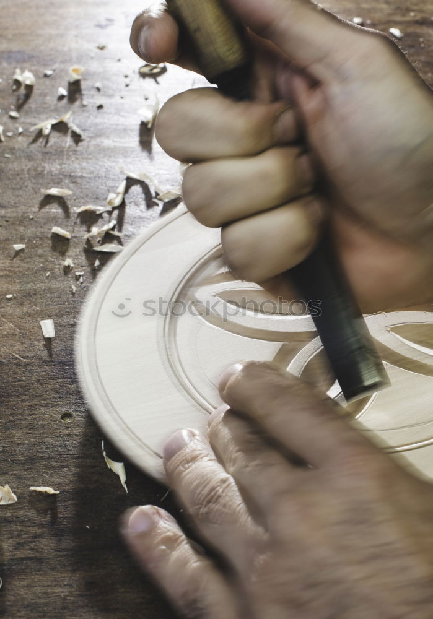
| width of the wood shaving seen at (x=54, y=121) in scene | 0.7cm |
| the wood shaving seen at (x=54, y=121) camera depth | 31.9cm |
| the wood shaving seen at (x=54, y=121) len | 1.7cm |
